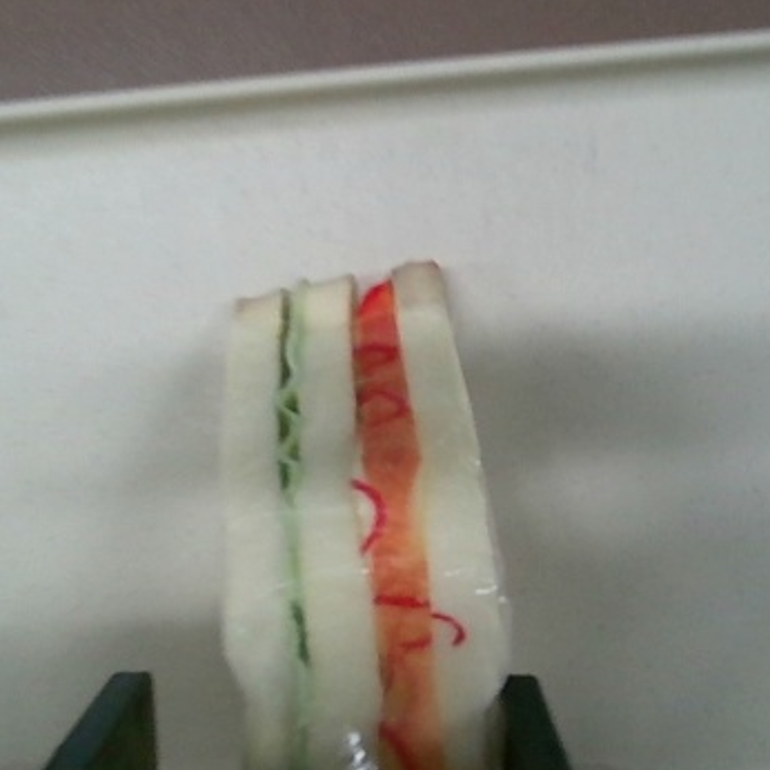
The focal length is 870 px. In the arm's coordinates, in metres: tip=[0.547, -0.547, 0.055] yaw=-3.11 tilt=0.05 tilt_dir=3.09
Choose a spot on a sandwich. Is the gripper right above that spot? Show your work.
Sandwich: pixel (361, 619)
Going straight down, the gripper lands at: (329, 706)
Offset right in the picture ≈ 0.006 m
Offset up in the picture ≈ 0.026 m
Picture right, in the arm's axes = (cos(yaw), sin(yaw)) = (cos(-3.11), sin(-3.11)) = (-1.000, -0.032)
Picture up, in the arm's axes = (-sin(yaw), cos(yaw)) = (0.032, -1.000)
Move = offset right * picture right + offset up * picture up = 0.006 * (-1.000, -0.032) + 0.026 * (0.032, -1.000) = (-0.005, -0.026) m
Goal = tip + move = (0.547, -0.547) + (-0.005, -0.026) = (0.542, -0.573) m
Distance to move = sqrt((-0.005)^2 + (-0.026)^2) = 0.026 m
Lined up (within 0.02 m)? 0.026 >= 0.02, so no
